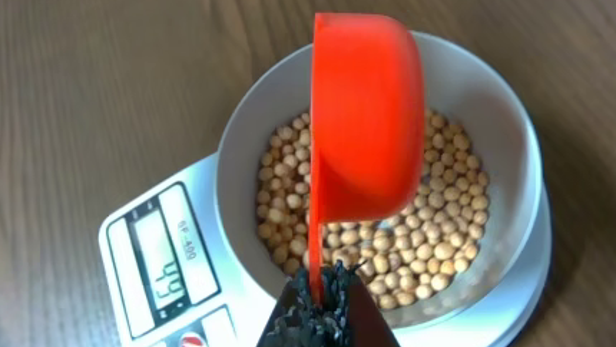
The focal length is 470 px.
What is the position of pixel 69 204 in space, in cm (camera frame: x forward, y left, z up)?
(29.9, 15.3, -1.9)

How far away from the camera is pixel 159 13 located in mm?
342

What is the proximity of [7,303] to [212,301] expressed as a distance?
0.472ft

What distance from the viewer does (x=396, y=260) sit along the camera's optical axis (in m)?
0.192

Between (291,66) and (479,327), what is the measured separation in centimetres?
13.1

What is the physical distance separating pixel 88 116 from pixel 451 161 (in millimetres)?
249

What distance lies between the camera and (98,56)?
0.340 m

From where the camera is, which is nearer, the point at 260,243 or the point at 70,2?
the point at 260,243

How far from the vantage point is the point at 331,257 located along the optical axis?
195 millimetres

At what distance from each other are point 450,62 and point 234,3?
0.650 ft

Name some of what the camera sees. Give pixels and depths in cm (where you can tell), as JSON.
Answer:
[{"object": "bowl", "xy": [519, 168], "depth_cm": 16.9}, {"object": "red scoop", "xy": [367, 111]}]

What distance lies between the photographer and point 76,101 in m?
0.329

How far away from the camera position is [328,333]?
7.7 cm

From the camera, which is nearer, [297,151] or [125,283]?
[297,151]

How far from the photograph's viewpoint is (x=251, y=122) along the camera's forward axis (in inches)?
7.81

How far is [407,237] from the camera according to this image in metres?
0.195

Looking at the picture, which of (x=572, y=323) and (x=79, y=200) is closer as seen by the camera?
(x=572, y=323)

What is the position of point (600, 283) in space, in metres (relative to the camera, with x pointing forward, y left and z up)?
(0.215, -0.136, -0.051)
